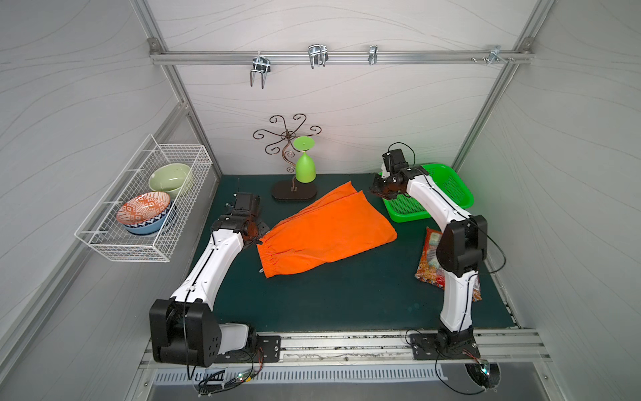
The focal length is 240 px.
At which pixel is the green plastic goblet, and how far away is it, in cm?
(305, 172), 94.0 cm
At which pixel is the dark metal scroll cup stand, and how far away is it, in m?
(294, 190), 1.150 m
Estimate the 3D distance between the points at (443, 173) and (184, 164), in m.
1.062
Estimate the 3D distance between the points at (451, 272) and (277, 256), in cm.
57.8
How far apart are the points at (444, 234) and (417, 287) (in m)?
0.429
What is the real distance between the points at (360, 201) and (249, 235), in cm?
61.9
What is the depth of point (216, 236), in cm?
54.3
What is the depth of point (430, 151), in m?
1.170
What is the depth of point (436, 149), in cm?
115.6
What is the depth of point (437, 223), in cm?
59.3
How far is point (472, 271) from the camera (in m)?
0.582
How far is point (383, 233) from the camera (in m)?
0.997
